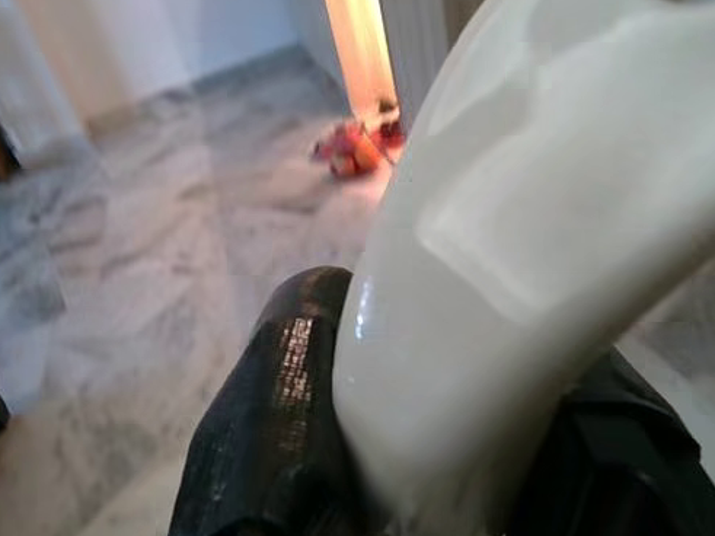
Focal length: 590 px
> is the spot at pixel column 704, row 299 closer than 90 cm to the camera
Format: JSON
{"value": false}
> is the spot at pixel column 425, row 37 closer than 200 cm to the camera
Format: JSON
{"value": true}
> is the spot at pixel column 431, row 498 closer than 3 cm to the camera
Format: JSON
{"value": false}
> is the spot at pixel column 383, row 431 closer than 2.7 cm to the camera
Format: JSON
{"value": false}
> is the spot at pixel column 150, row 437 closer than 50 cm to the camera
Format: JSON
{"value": false}
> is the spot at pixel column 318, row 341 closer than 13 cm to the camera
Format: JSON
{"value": true}
